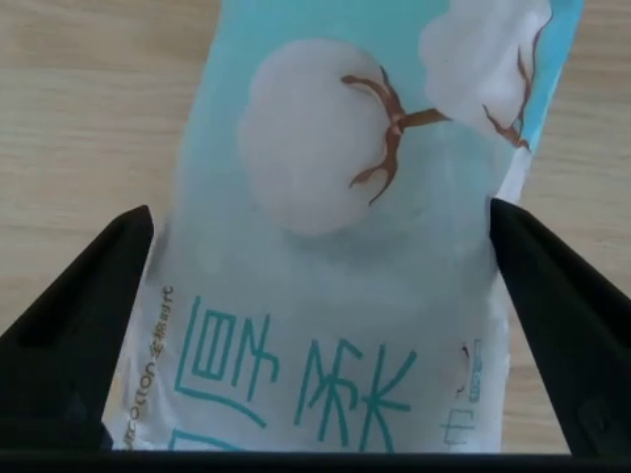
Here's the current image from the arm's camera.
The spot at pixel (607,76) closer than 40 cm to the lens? yes
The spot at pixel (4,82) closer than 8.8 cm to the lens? no
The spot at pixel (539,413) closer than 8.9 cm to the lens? no
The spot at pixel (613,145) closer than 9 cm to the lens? no
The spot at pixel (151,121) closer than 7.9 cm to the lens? no
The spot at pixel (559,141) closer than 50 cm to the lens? yes
